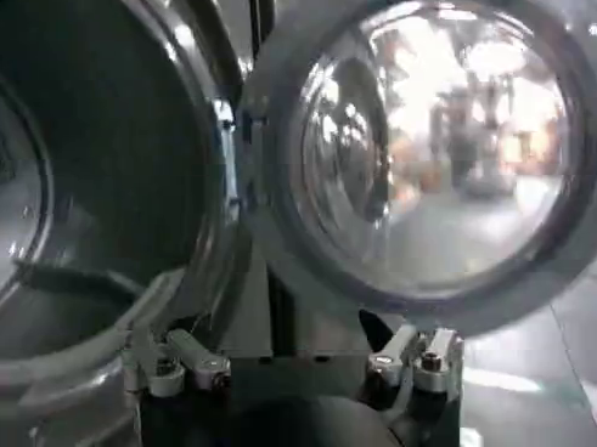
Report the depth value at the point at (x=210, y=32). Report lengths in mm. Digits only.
528
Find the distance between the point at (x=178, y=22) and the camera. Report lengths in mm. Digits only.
494
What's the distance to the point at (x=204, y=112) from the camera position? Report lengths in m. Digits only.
0.552
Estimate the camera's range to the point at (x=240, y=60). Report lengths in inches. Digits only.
22.4
